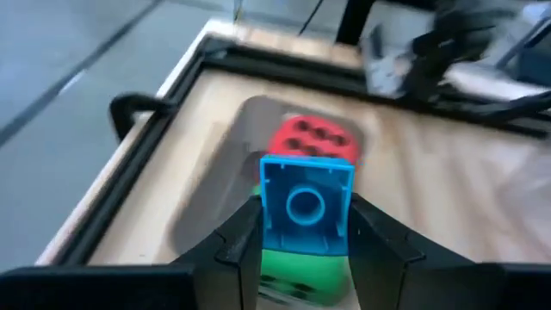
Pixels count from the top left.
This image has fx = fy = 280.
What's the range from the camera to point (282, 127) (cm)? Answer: 27.7
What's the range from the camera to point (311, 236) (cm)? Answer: 10.3
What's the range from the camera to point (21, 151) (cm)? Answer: 136.2
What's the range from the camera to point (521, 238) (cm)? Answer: 33.6
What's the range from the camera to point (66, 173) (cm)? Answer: 131.9
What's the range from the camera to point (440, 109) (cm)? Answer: 46.3
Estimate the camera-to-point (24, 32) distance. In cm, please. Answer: 200.8
